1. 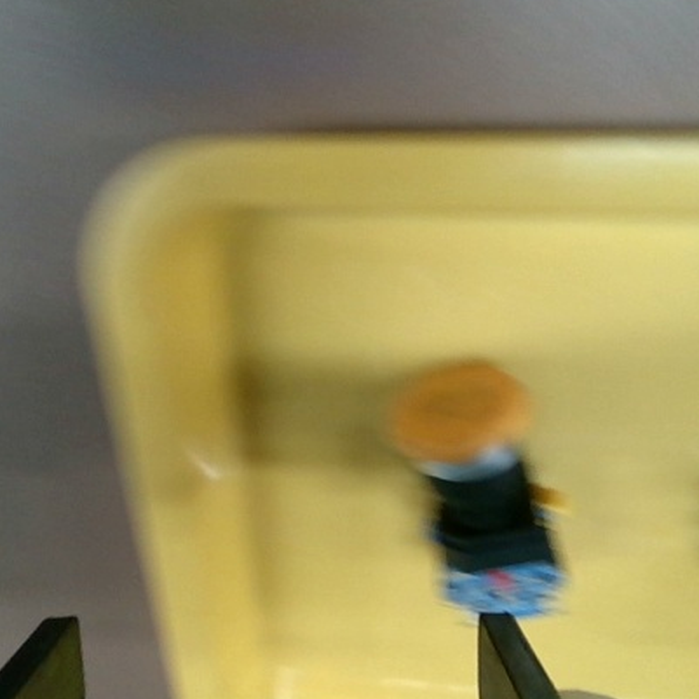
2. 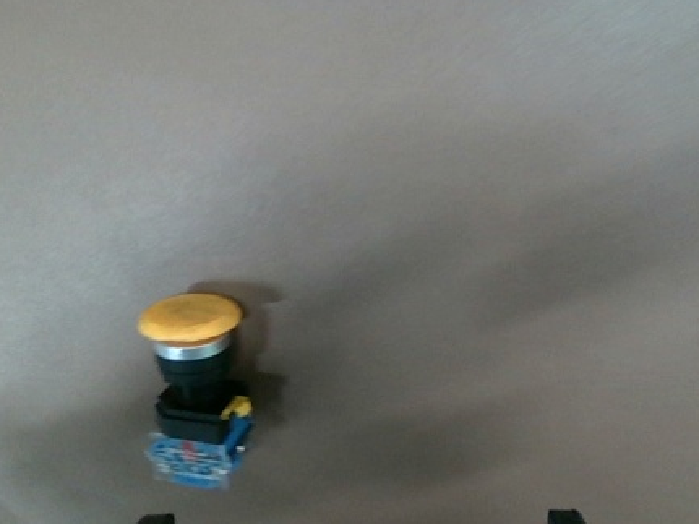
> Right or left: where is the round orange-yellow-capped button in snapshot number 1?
right
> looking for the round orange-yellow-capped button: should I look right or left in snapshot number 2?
left
